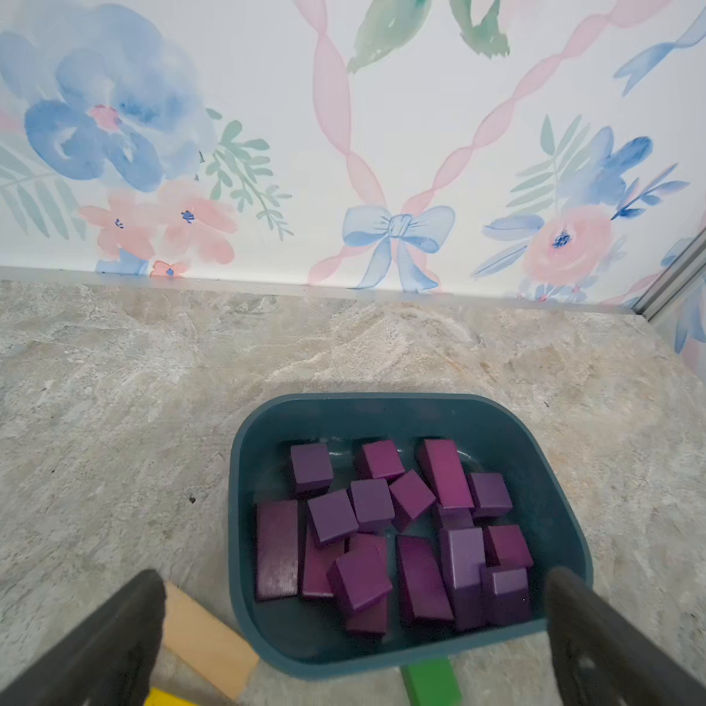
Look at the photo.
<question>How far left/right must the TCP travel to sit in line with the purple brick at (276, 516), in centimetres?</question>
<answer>5.6 centimetres left</answer>
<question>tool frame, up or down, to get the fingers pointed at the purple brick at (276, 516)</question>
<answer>down</answer>
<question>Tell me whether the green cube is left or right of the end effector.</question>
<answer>right</answer>
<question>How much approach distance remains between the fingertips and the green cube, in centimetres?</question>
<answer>7.4 centimetres</answer>
